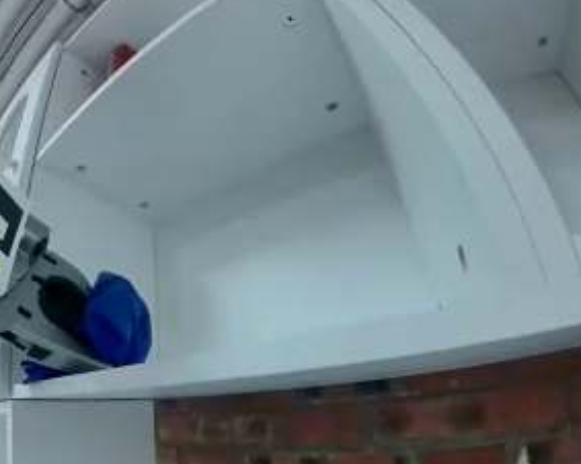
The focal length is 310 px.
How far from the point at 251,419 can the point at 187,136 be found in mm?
405

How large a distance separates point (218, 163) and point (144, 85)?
15.9 centimetres

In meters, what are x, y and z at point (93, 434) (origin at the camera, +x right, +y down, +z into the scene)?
(-0.226, 0.234, 0.262)

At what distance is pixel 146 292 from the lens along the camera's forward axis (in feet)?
1.517

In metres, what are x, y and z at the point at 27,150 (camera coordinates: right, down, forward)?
(-0.339, -0.142, 0.344)

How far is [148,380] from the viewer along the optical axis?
0.486 feet

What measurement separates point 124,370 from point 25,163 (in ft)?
1.165

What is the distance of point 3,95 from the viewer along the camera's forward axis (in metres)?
0.995

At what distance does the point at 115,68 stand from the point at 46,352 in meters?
0.516

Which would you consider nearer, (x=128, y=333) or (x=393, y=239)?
(x=128, y=333)

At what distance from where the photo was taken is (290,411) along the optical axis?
386 mm

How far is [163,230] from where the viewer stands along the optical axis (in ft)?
1.734

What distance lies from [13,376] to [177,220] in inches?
14.41

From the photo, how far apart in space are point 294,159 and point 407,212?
0.581ft

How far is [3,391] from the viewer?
0.188 m

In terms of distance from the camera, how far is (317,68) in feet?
1.213

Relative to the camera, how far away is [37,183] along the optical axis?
13.35 inches

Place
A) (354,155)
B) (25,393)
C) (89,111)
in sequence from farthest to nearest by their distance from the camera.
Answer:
(354,155) → (89,111) → (25,393)

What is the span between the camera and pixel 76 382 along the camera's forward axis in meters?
0.171

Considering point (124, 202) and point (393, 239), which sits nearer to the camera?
point (393, 239)

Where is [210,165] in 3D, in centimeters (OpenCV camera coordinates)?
(-11.0, -10.0, 46.0)

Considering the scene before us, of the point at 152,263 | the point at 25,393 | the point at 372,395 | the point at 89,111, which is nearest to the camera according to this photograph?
the point at 25,393

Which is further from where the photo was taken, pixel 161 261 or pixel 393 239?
pixel 161 261
